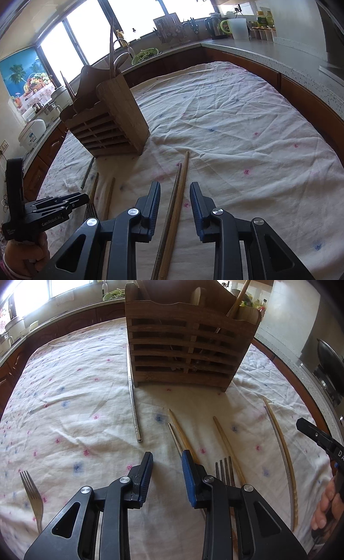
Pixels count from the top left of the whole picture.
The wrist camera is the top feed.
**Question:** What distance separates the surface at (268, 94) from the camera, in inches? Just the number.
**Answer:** 9.1

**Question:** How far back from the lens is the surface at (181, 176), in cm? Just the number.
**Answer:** 18.0

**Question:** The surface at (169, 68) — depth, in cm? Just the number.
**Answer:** 109.7

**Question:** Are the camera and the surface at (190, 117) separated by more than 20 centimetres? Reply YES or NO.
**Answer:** YES

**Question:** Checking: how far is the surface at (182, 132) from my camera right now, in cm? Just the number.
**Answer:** 24.4

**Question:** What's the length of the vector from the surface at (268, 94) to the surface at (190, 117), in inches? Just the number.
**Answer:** 7.0

